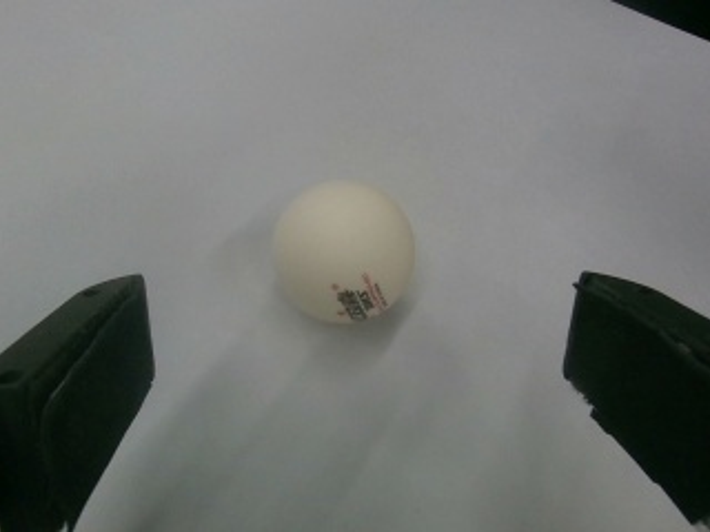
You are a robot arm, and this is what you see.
(1) Looking at this photo, is the spot at pixel 254,189 or the spot at pixel 245,468 farther from where the picture was taken?
Solution: the spot at pixel 254,189
(2) What's the distance from my viewpoint to the ball at pixel 345,253?
Solution: 120 millimeters
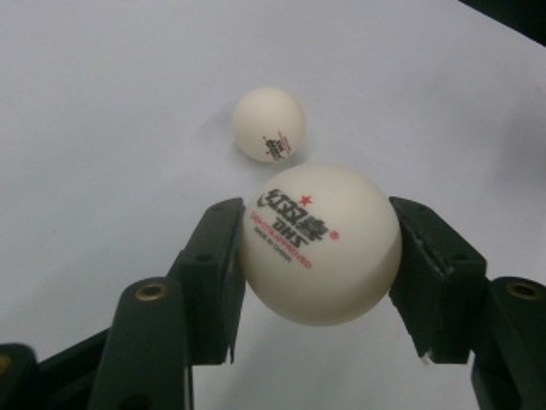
(3) Looking at this photo, is the spot at pixel 168,144 or the white ping-pong ball at pixel 319,245 farther from where the picture was taken?
Solution: the spot at pixel 168,144
(4) What's the distance from my viewpoint to the spot at pixel 359,113?
Solution: 253 millimeters
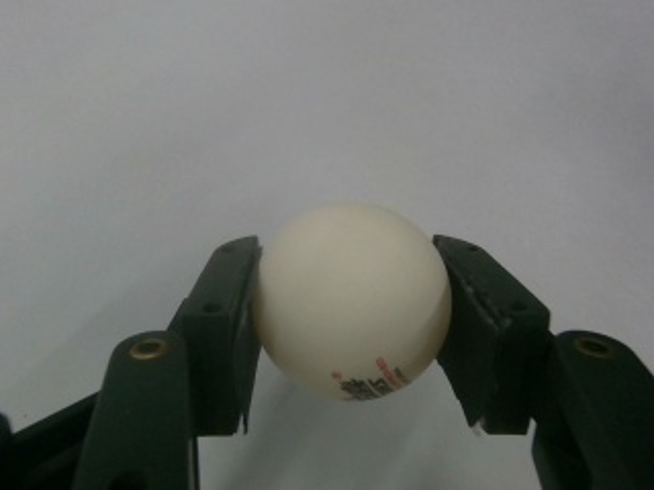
(5) Looking at this photo, is the spot at pixel 466,348 or the spot at pixel 197,188 farther from where the picture was taken?
Solution: the spot at pixel 197,188
(6) What's the distance from my viewpoint to the white ping-pong ball at pixel 350,299?
Solution: 68 millimeters
